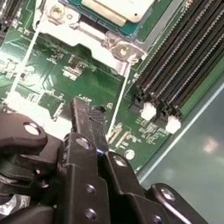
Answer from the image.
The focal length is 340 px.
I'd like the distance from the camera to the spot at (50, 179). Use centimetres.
11.4 centimetres

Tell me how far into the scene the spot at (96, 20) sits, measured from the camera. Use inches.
8.1 inches

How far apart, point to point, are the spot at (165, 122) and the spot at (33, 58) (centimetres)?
9.5 centimetres

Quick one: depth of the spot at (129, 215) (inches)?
3.9 inches

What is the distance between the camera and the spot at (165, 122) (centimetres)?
23.1 centimetres

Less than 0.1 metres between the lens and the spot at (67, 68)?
No

